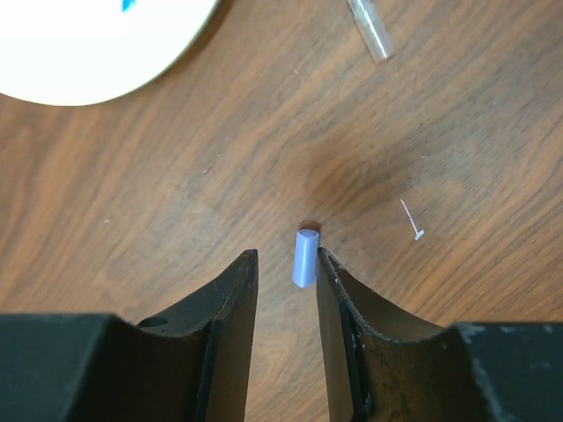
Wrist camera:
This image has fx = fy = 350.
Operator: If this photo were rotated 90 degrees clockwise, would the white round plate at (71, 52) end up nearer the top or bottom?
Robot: Top.
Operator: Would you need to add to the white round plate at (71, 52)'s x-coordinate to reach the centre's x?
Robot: Yes.
